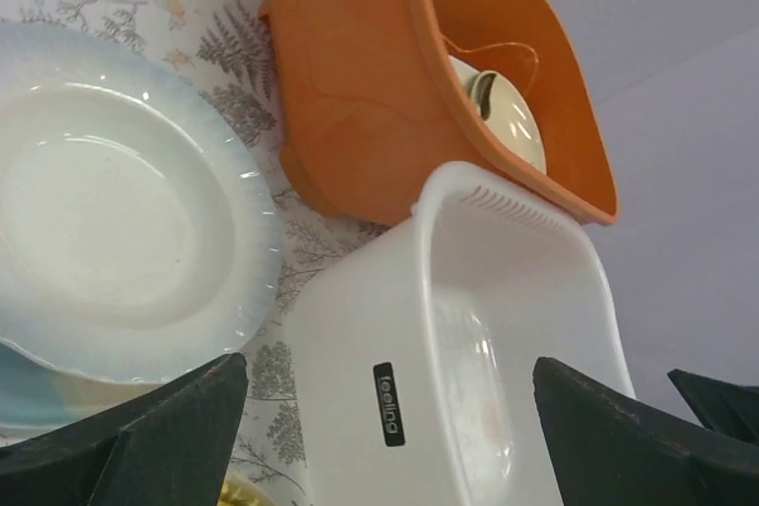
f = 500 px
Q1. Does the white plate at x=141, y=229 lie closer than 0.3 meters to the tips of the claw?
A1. yes

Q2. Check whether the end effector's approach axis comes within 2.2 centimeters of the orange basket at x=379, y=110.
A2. no

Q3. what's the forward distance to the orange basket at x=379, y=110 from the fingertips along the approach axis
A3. 22 centimeters

